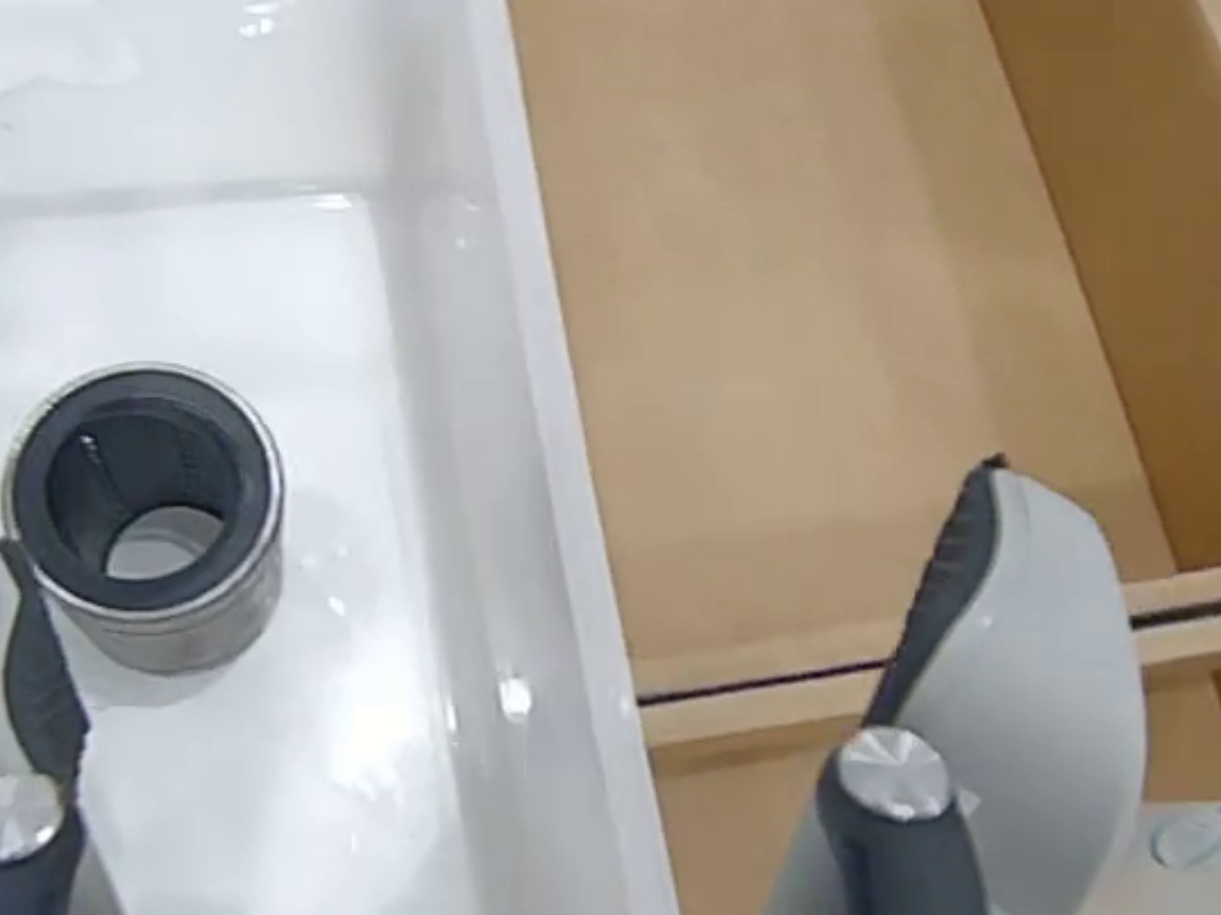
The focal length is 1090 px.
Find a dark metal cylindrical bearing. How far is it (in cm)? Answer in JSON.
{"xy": [144, 482], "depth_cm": 25.0}
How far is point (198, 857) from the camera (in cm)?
25.5
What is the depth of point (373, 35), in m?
0.252
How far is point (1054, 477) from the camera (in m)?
0.313
